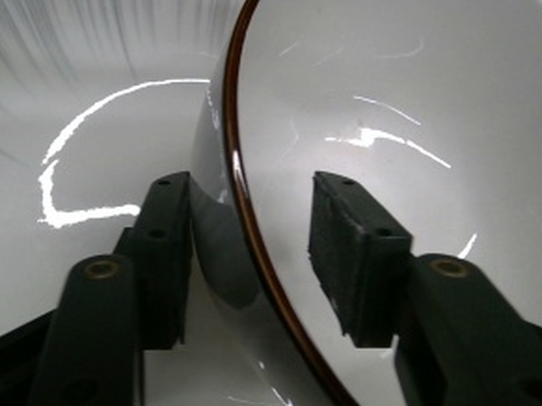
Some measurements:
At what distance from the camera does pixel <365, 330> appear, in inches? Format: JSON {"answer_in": 2.9}
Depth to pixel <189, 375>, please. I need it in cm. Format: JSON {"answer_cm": 10.7}
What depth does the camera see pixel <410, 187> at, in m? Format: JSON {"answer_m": 0.162}
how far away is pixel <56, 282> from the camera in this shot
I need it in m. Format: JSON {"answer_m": 0.099}
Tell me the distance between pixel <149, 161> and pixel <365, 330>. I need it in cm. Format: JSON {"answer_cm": 8.1}
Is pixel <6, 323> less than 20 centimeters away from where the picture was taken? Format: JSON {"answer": true}
